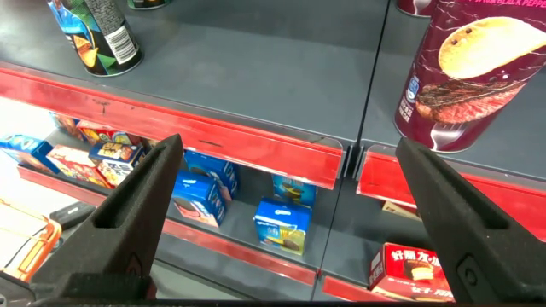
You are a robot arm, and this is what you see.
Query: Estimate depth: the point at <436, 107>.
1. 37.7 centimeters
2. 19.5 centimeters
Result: 2. 19.5 centimeters
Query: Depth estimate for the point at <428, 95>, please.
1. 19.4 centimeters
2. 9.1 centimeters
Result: 1. 19.4 centimeters
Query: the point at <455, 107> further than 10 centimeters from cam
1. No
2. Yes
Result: 2. Yes
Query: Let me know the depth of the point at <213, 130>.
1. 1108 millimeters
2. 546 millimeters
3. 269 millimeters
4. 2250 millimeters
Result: 3. 269 millimeters
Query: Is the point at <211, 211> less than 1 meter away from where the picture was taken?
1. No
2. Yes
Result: 2. Yes
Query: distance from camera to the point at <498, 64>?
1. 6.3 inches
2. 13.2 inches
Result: 1. 6.3 inches
